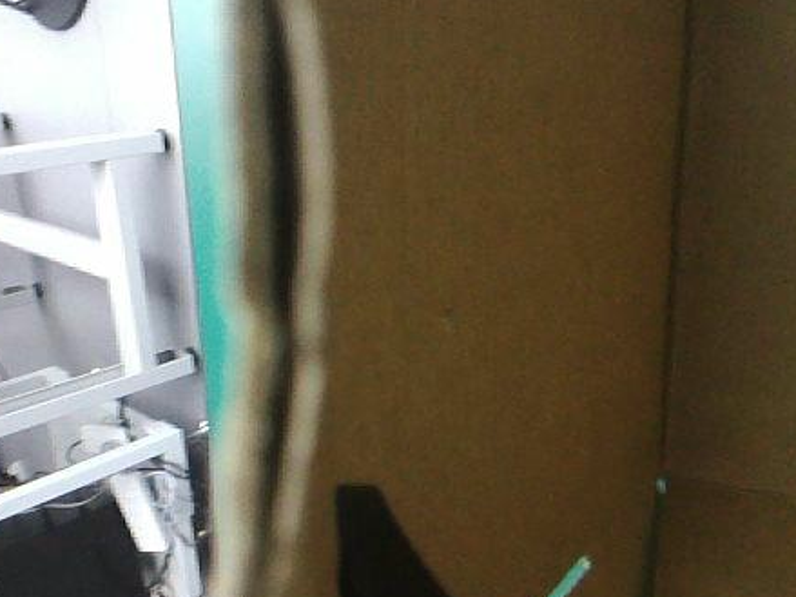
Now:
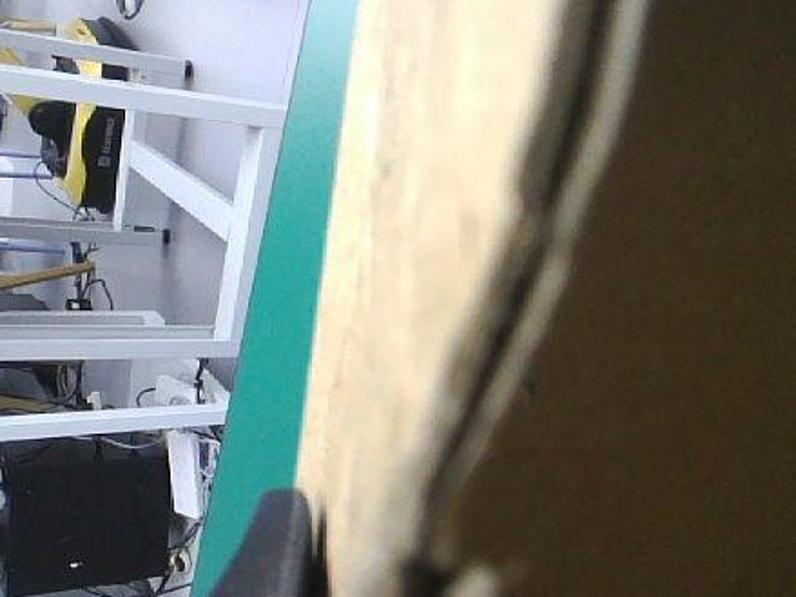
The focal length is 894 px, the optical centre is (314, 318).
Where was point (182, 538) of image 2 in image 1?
[157, 573]
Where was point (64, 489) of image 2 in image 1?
[25, 566]
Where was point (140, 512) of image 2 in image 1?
[108, 563]
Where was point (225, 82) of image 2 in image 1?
[50, 123]
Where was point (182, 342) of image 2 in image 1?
[94, 388]
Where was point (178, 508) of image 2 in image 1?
[144, 547]
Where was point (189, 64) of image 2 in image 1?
[5, 116]
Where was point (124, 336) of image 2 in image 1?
[33, 402]
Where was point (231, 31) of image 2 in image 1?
[38, 71]
